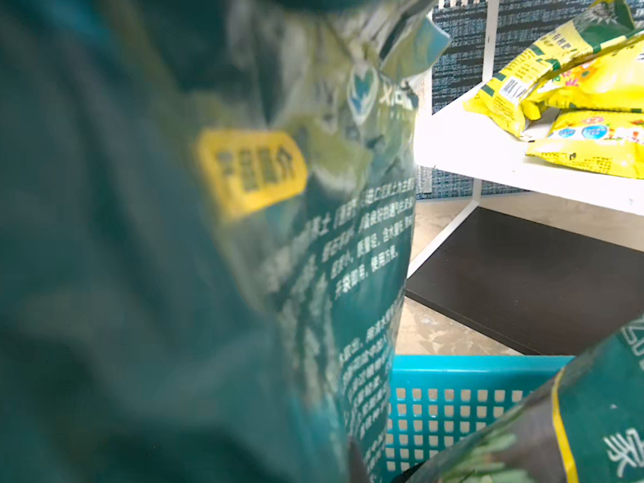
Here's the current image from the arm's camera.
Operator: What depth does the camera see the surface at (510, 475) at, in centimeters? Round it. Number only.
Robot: 13
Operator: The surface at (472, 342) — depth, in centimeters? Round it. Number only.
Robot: 38
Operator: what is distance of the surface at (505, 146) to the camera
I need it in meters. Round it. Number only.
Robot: 0.32
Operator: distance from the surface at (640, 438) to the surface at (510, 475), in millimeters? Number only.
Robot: 48
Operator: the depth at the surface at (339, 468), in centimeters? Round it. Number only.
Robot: 8
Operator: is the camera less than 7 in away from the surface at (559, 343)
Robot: No.
